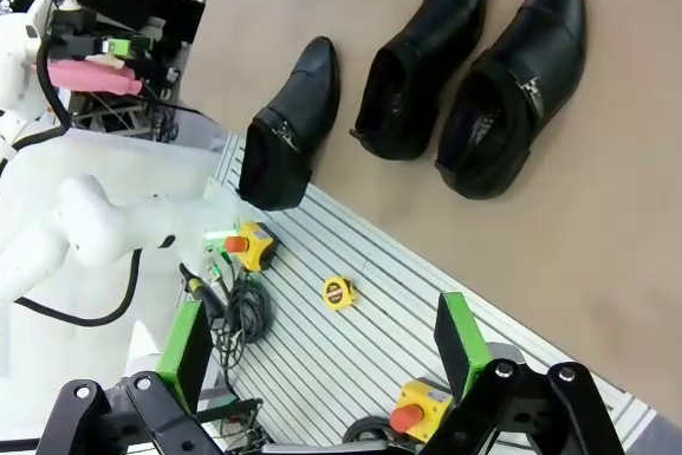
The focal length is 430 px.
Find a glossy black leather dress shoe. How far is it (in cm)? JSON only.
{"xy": [290, 128], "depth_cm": 60.4}
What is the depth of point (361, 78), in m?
0.608
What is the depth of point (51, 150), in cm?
159.6
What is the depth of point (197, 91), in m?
0.935
